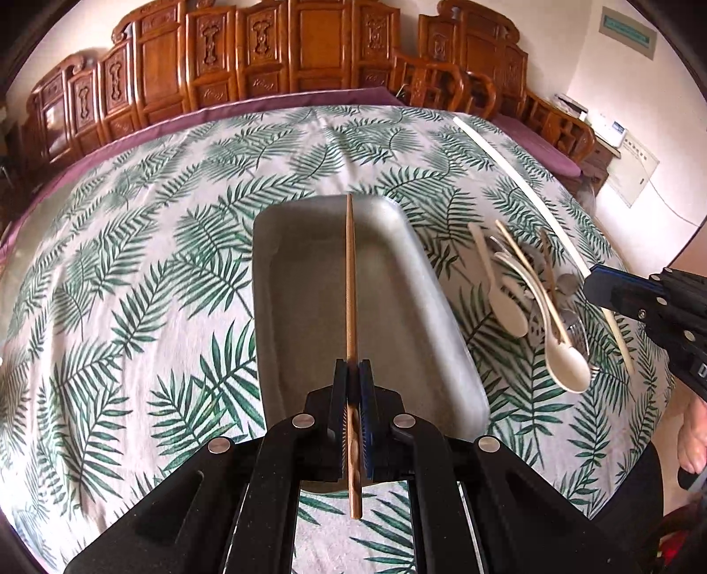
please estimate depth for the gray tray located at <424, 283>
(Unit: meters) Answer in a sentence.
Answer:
Looking through the camera, the gray tray located at <424, 283> is about 0.193 m away.
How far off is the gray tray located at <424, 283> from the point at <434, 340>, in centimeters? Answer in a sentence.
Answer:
A string stretched from the point at <434, 340> to the gray tray located at <424, 283> would measure 4.4 cm.
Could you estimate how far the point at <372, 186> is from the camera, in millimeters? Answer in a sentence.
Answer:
From the lens, the point at <372, 186> is about 320 mm away.
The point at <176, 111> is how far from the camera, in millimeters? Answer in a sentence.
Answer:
The point at <176, 111> sits 774 mm from the camera.
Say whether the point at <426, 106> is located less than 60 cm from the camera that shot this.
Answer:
No
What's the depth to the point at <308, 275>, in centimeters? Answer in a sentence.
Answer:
The point at <308, 275> sits 23.5 cm from the camera.
